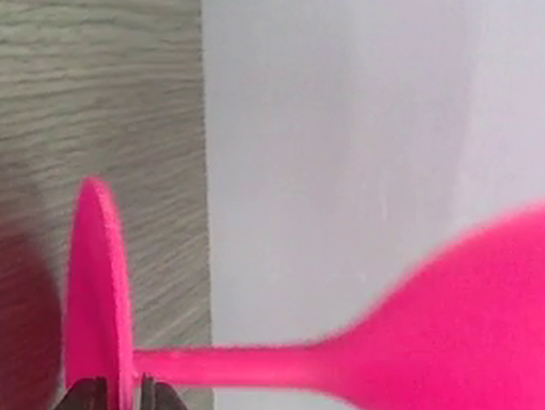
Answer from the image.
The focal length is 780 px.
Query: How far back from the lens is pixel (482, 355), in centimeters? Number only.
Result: 15.6
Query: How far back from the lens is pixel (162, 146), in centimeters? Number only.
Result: 24.1
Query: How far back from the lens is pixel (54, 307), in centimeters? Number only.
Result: 17.9
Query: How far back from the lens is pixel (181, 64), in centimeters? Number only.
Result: 25.8
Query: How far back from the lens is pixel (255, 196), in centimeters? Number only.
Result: 34.1
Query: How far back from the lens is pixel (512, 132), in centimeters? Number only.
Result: 31.6
